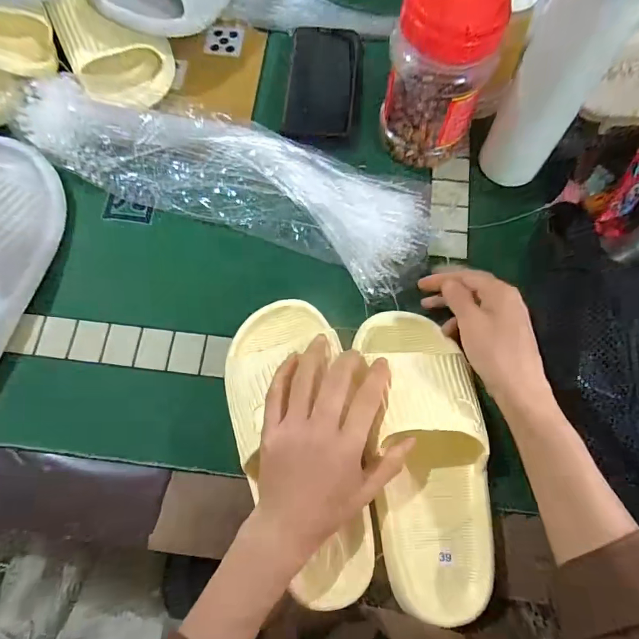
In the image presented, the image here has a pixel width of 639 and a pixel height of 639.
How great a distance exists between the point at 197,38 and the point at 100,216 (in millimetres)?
257

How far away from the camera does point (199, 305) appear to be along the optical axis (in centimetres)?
41.2

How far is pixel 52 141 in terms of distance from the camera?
1.459 ft

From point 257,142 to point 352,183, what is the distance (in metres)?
0.12

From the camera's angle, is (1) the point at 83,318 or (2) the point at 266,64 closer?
(1) the point at 83,318

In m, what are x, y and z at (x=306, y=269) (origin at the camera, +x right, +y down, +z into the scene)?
(-0.013, -0.048, 0.438)

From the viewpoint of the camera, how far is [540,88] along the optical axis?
0.37 m

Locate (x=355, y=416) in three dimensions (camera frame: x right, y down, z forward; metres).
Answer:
(0.026, 0.073, 0.301)

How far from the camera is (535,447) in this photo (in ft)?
0.96

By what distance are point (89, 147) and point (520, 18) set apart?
0.42 m

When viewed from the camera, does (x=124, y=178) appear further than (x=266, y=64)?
No

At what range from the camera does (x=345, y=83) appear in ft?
1.67

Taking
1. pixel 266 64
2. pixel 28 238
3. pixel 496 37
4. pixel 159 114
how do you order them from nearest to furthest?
pixel 496 37 < pixel 28 238 < pixel 159 114 < pixel 266 64

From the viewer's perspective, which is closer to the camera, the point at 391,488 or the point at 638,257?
the point at 391,488

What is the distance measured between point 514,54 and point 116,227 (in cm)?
40.7

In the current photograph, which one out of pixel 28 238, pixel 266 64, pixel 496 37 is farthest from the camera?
pixel 266 64

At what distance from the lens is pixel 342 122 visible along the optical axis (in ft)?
1.63

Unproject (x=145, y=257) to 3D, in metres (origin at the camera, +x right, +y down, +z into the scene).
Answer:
(-0.172, -0.057, 0.430)

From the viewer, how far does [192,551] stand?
329 millimetres

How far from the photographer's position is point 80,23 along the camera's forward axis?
48.4cm

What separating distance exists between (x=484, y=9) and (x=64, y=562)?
66.1 cm

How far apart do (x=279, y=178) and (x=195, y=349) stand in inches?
7.64

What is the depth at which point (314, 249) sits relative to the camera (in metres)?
0.44
